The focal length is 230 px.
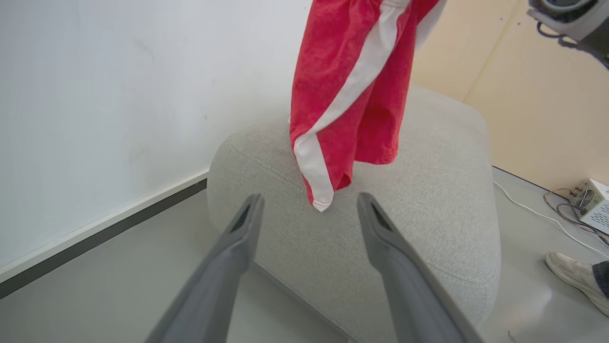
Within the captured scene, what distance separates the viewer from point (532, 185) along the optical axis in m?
1.35

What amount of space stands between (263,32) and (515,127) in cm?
143.8

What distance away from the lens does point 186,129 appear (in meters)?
0.63

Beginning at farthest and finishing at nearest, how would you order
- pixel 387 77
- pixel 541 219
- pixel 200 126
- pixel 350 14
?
pixel 541 219 > pixel 200 126 > pixel 387 77 > pixel 350 14

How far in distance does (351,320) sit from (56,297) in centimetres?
60.3

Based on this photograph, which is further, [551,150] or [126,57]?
[551,150]

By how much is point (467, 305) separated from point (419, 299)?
0.34 meters

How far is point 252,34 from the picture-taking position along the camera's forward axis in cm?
64.9

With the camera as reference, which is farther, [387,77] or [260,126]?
[260,126]

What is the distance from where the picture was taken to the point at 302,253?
394 mm

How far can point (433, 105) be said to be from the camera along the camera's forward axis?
0.73 m

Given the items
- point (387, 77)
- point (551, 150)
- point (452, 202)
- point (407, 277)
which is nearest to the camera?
point (407, 277)

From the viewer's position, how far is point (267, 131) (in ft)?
1.53

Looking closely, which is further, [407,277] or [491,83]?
[491,83]

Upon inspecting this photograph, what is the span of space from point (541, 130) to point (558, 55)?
374 millimetres

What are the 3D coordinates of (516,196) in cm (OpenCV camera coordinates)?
(113.5, 7.8, 120.1)

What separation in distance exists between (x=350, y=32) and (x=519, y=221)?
1.27m

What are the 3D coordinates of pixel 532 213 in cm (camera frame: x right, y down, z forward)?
(112.3, 15.6, 109.5)

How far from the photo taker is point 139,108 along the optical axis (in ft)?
1.64

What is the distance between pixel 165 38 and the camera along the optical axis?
474 mm

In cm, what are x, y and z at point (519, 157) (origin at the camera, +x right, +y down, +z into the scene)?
(126.5, -14.5, 131.8)

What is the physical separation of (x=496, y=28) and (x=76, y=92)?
165.2cm

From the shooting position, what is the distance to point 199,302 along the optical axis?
0.06m
